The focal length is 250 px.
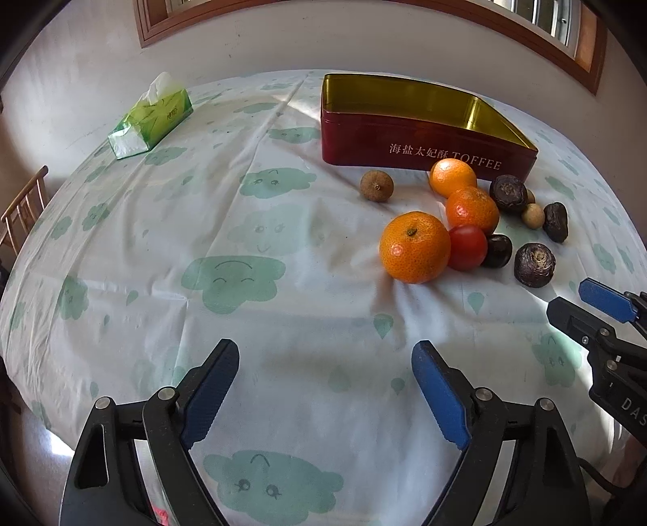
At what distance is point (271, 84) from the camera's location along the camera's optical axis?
15.34 inches

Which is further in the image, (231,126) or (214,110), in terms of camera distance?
(214,110)

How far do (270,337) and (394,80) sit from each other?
0.361 metres

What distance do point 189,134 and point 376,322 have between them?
352mm

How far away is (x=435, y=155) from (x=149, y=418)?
26.1cm

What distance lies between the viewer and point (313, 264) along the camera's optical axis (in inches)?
6.09

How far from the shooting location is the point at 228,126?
10.92 inches

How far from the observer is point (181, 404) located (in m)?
0.063

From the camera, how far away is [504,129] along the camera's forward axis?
221mm

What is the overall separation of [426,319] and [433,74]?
2.377ft

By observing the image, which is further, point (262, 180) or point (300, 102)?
point (300, 102)

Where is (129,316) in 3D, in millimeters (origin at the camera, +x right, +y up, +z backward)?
(-140, -30, -135)

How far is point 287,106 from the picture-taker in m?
0.306

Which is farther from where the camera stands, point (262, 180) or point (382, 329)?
point (262, 180)

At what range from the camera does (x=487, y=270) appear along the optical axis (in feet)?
0.491

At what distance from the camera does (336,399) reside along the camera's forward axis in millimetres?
112

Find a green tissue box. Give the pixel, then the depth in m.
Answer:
[152, 115], 0.249 m

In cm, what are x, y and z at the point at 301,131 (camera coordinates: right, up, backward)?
(-2.7, 16.5, -25.3)
